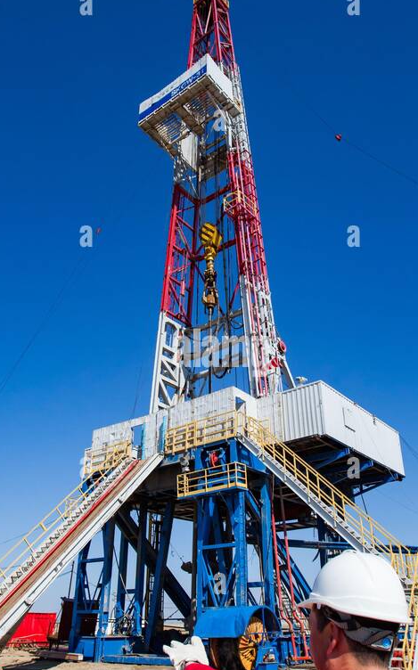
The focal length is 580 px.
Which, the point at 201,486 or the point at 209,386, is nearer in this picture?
the point at 201,486

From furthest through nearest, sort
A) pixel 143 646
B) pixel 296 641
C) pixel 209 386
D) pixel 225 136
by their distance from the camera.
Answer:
pixel 225 136, pixel 209 386, pixel 143 646, pixel 296 641

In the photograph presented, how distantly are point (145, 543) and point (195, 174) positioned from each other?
1780cm

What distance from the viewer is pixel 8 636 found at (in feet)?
41.5

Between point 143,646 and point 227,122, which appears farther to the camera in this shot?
point 227,122

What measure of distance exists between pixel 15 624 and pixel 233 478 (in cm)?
730

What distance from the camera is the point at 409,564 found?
13797 mm

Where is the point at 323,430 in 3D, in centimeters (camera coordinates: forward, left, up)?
(1757, -354, -299)

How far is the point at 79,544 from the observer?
15.7 metres

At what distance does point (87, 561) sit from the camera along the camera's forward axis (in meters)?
20.4

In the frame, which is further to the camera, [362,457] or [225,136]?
[225,136]

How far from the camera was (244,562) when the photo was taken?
645 inches

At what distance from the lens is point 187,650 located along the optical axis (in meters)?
2.11

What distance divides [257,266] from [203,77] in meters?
9.12

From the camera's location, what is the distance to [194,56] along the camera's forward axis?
32040 mm

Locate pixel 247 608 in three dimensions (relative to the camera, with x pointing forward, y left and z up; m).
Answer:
(12.13, -0.85, -6.03)

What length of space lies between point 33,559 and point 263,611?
6.43m

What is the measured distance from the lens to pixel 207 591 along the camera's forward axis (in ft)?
56.2

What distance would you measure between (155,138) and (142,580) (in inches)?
800

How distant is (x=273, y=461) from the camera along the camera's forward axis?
56.7 feet

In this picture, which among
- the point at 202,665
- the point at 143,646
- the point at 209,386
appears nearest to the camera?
the point at 202,665

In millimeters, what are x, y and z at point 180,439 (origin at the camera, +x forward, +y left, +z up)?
(19980, 988, -3706)

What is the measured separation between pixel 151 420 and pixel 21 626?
51.3 ft
